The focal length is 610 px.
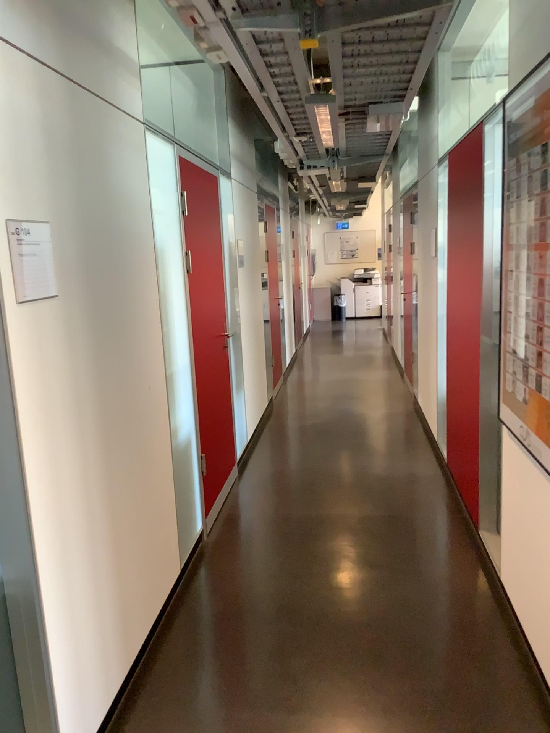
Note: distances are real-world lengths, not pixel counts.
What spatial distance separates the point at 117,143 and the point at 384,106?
4.84 ft

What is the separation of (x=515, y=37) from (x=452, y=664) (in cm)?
229

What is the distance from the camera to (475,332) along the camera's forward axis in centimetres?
327

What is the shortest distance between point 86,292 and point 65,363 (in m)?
0.28

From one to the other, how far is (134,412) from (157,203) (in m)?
0.99

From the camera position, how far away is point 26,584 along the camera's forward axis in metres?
1.66

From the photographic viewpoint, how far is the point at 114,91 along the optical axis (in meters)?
2.30

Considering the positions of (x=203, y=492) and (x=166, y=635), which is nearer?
(x=166, y=635)

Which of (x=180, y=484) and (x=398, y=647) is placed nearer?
(x=398, y=647)

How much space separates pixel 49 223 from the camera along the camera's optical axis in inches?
68.5

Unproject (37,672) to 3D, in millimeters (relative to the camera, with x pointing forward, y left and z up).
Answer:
(1700, 661, -878)

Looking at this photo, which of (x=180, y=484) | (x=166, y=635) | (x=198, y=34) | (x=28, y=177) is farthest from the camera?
(x=180, y=484)

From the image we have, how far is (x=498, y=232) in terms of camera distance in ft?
7.64

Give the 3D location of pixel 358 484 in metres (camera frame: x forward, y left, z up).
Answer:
(4.16, -0.58, -0.86)

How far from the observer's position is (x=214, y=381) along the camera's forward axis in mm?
3803

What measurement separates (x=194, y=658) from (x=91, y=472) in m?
0.96

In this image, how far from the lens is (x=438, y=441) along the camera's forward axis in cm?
447

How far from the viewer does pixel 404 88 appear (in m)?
2.81

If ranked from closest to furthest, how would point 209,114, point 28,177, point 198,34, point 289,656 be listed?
point 28,177 < point 198,34 < point 289,656 < point 209,114

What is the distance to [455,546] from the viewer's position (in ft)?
10.6

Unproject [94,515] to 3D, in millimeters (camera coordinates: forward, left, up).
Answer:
(2031, 598, -524)

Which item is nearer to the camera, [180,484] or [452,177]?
[180,484]

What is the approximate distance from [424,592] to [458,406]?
4.02 ft
